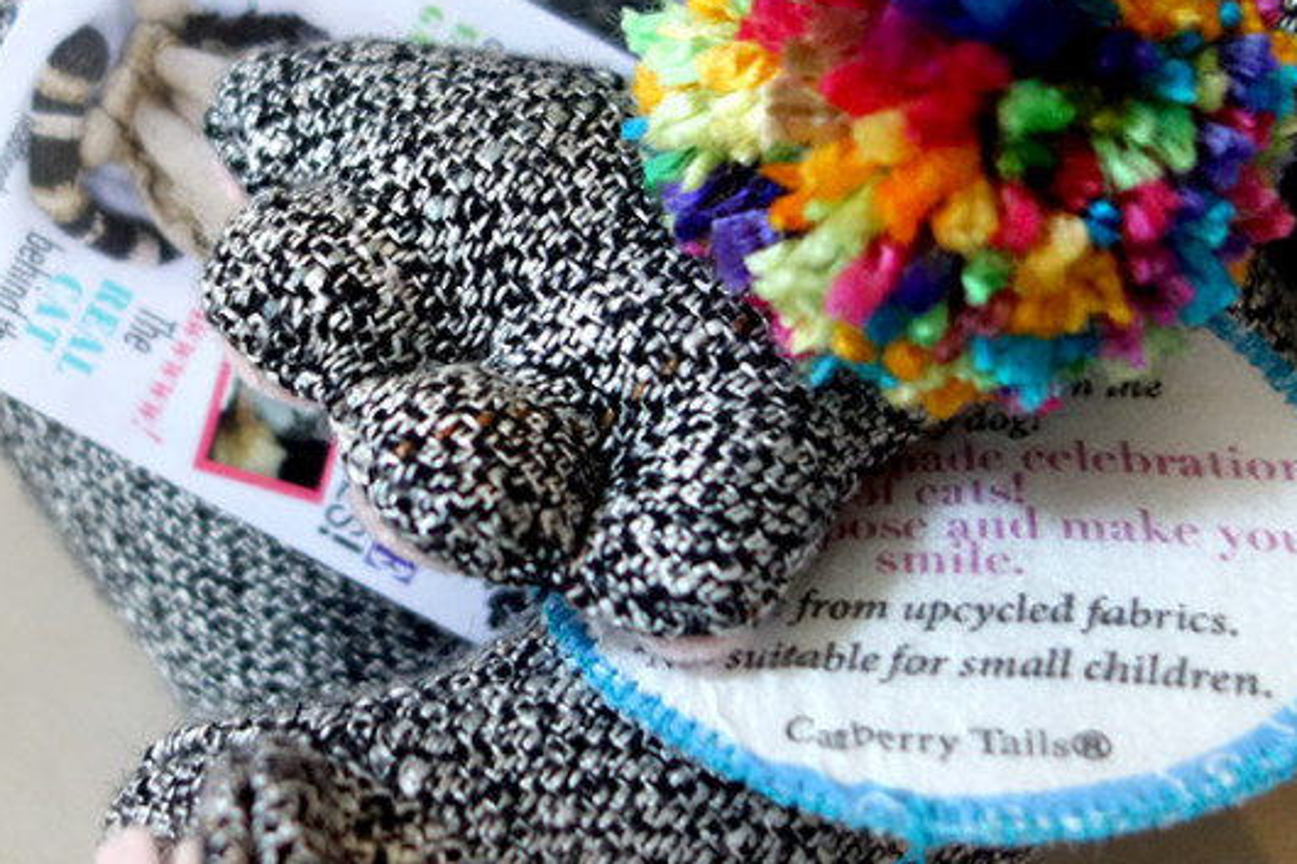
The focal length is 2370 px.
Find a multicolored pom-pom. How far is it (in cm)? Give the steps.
Position in the image: (965, 104)
Endpoints: (625, 23), (1271, 175)
Size in pixels = √((1271 - 625)² + (175 - 23)²) = 664 px
Actual size ≈ 5.1 cm
Depth = focal length · actual size / size in pixels = 2370 · 5.1 / 664 = 18.2 cm
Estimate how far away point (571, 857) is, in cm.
19.6
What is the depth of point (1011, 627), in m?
0.203
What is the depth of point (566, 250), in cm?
20.4
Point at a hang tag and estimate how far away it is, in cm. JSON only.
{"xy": [1060, 620], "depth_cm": 20.3}
